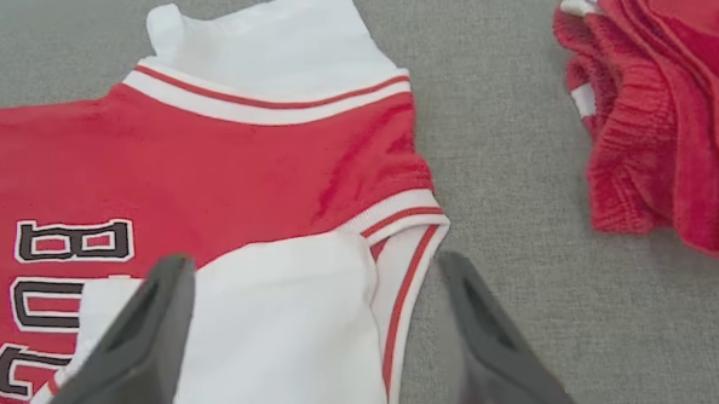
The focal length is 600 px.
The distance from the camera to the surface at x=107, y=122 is 31 cm.
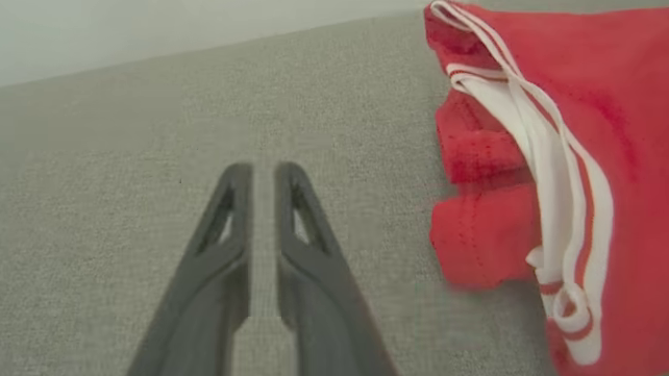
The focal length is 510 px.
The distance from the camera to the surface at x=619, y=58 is 22 cm.
